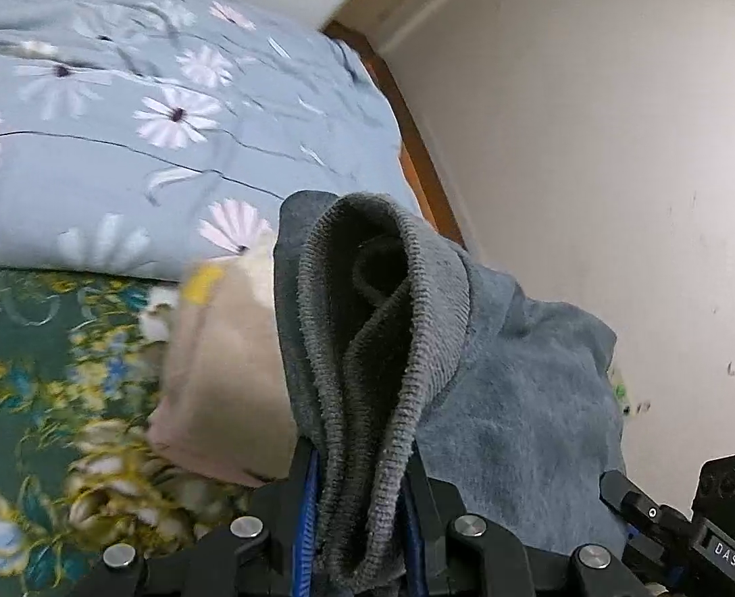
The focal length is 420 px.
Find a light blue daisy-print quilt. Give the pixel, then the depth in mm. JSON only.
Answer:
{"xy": [84, 134], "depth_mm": 437}

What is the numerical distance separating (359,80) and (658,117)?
4.251 feet

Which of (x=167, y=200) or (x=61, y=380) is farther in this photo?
(x=167, y=200)

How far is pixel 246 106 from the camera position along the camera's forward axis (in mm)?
660

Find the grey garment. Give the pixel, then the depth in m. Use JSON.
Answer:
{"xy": [374, 364], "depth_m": 0.118}

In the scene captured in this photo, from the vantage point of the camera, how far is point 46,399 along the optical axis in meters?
0.333

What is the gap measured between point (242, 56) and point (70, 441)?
784 millimetres

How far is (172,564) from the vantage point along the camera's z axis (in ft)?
0.221

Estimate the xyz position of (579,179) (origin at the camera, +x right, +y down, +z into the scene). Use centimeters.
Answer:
(92.1, -53.2, 159.8)

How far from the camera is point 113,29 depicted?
58.4cm

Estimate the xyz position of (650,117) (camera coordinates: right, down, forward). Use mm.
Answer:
(1189, -794, 1341)

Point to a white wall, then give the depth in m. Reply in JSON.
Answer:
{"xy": [658, 148], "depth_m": 1.318}

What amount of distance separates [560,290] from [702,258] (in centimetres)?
63.9

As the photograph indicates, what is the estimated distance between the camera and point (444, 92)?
2231 millimetres

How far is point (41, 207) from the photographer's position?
14.74 inches

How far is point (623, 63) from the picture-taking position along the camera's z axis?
4.678ft

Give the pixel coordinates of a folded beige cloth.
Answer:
[225, 391]

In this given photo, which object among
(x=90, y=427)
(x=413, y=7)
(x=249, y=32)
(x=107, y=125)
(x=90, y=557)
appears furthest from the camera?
(x=413, y=7)

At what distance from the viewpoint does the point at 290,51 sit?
2.827 ft

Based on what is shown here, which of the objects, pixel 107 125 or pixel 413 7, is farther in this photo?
pixel 413 7

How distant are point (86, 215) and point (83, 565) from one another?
389 millimetres
